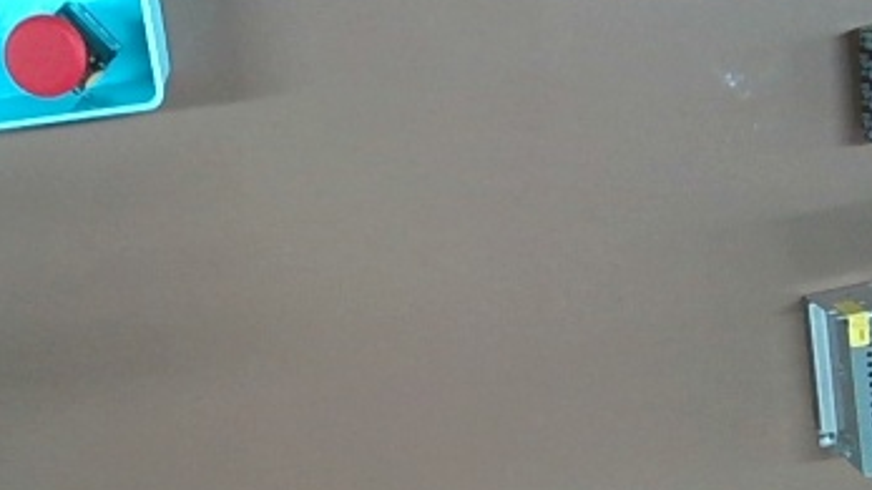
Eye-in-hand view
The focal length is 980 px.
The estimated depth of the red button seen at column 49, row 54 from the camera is 45 cm.
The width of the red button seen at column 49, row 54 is 4 cm.
